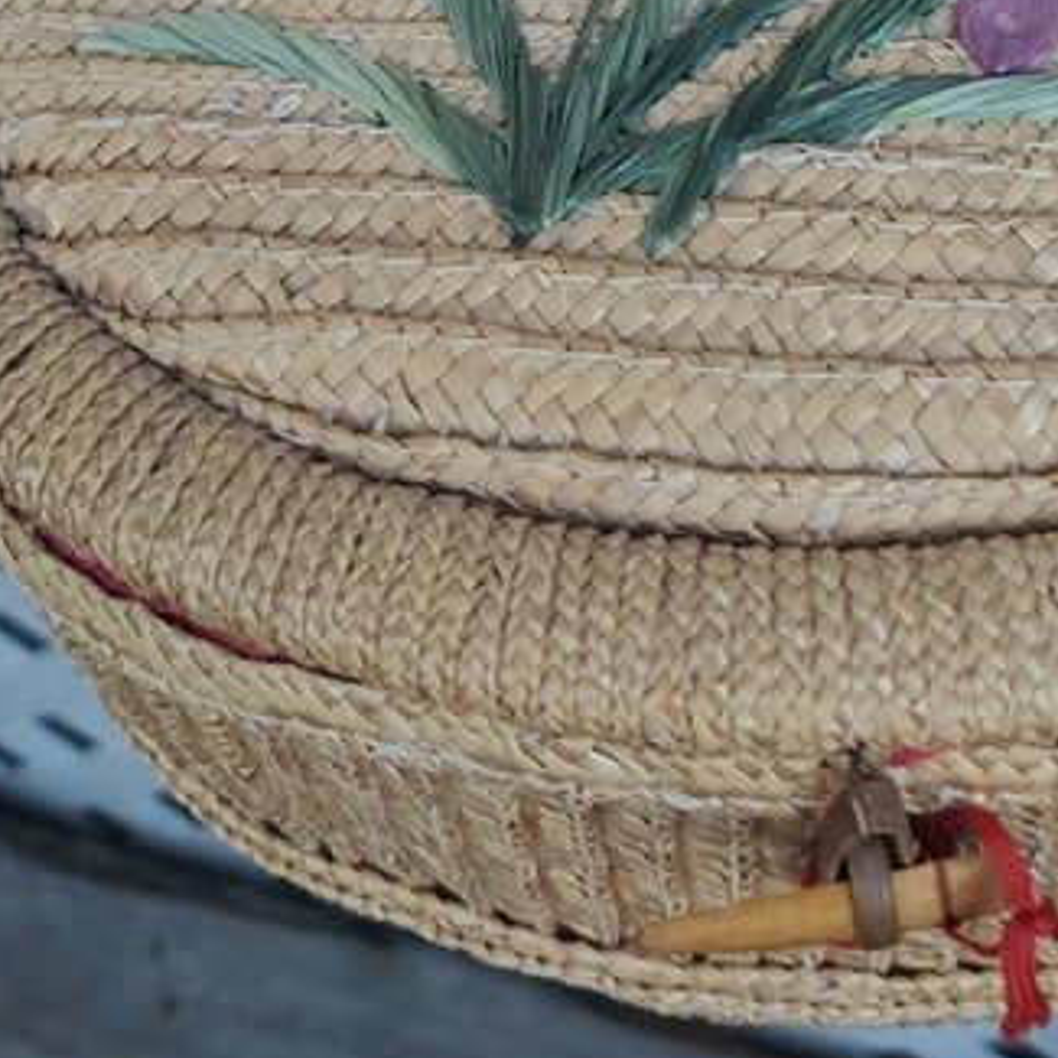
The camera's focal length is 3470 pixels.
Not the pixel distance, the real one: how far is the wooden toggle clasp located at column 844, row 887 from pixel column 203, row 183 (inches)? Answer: Estimated: 5 inches.
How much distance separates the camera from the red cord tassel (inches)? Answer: That's 18 inches.
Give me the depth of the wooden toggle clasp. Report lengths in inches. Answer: Looks like 18 inches.
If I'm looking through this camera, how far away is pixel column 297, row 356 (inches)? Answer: 19 inches from the camera.
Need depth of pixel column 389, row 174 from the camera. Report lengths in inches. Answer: 19 inches, roughly.
